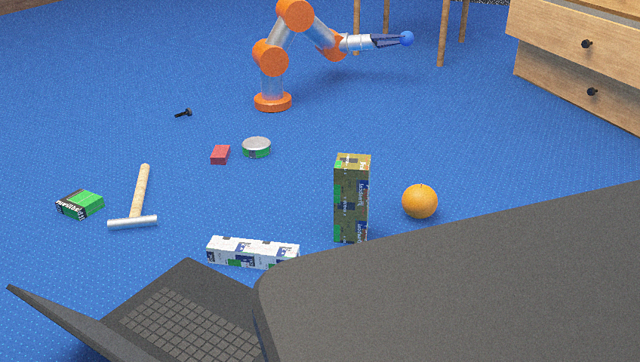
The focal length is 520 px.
**How far are the spot at pixel (341, 173) and the laptop located at (168, 320) from each other?**
Estimated: 0.4 m.

**Is the distance from the camera to the block located at (220, 154) smaller than the distance from the camera to the hammer located at (136, 207)?**
Nope.

**Estimate depth: the can located at (256, 147).**
The camera is 1.5 m from the can located at (256, 147).

**Quick one: depth of the laptop located at (168, 320)?**
I'd say 1.0 m.

**what depth is the spot at pixel (47, 302) at**
Roughly 0.8 m from the viewpoint.

**Does the spot at pixel (197, 50) appear closer to the camera than the spot at pixel (216, 298) in this picture?**
Nope.

**the camera and the spot at pixel (78, 212) more than 1.6 m apart?**
Nope.

